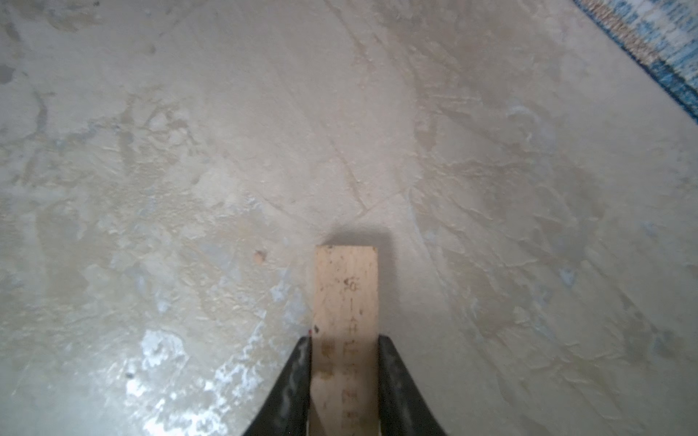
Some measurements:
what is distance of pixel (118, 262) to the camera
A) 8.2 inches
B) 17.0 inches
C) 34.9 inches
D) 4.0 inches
D
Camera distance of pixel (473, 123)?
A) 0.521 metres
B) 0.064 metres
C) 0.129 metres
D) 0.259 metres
C
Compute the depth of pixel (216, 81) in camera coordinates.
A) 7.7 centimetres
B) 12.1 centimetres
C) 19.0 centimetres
B
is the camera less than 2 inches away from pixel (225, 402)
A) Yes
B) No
B
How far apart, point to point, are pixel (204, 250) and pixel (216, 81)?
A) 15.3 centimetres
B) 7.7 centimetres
B
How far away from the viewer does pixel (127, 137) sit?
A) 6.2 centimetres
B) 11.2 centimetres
B
